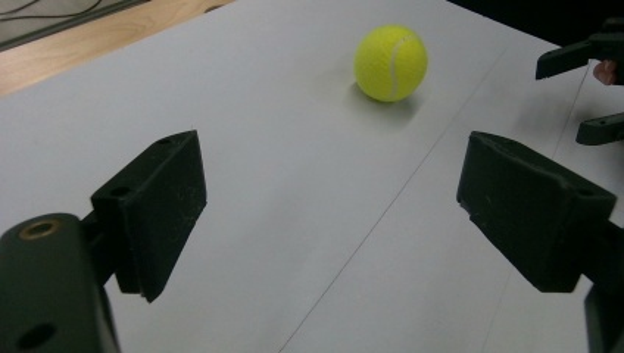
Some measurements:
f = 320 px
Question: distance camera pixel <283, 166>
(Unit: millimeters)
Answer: 247 millimeters

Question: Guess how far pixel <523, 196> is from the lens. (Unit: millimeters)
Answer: 76 millimeters

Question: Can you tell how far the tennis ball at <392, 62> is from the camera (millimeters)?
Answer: 266 millimeters

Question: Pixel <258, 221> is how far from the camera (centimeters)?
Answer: 21.7 centimeters

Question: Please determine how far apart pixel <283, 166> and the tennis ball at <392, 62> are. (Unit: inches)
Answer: 5.0 inches

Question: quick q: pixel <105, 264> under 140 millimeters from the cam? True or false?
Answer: True

